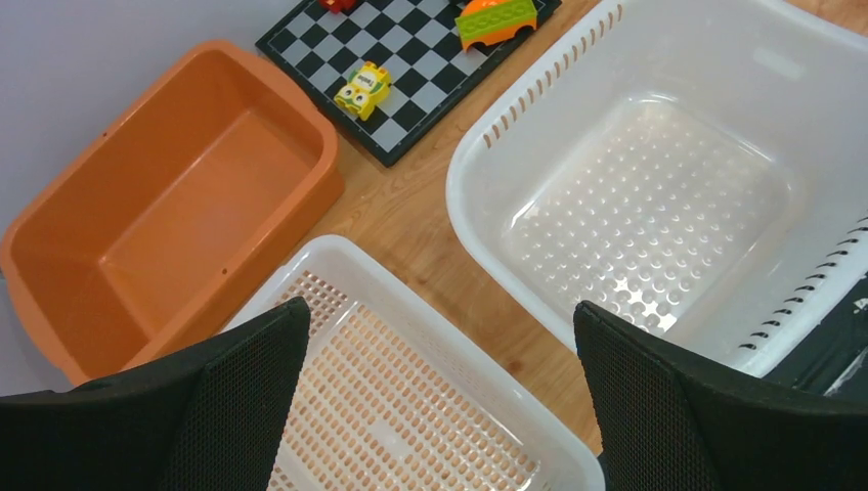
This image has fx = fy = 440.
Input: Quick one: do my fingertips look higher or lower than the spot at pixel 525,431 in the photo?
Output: higher
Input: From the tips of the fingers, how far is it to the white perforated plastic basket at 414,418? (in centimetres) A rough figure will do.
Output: 36
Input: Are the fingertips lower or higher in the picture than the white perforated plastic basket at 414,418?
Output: higher
